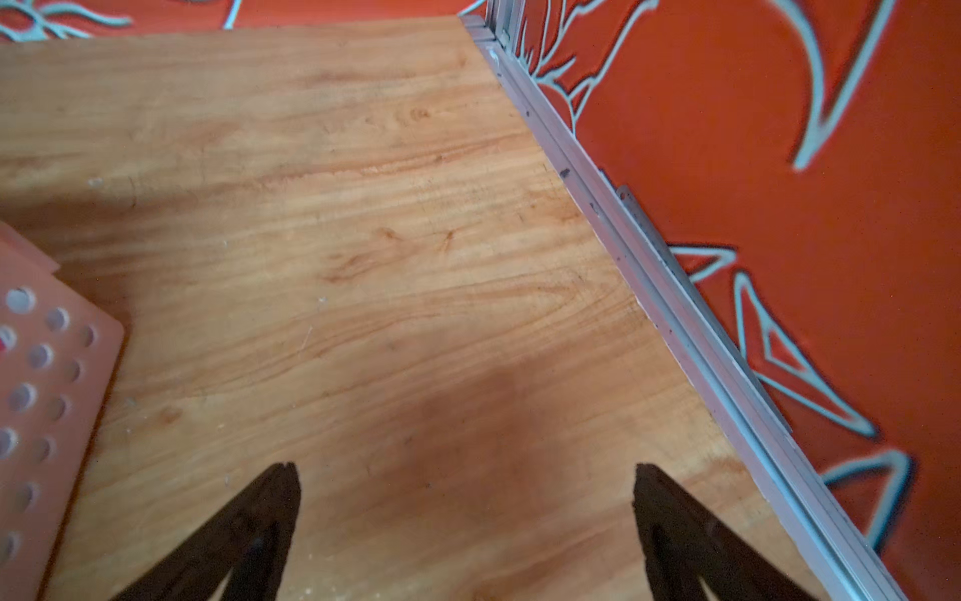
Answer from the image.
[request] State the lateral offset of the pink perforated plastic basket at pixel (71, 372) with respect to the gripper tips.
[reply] left: 17.1 cm
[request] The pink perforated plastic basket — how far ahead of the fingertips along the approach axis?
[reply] around 5.0 cm
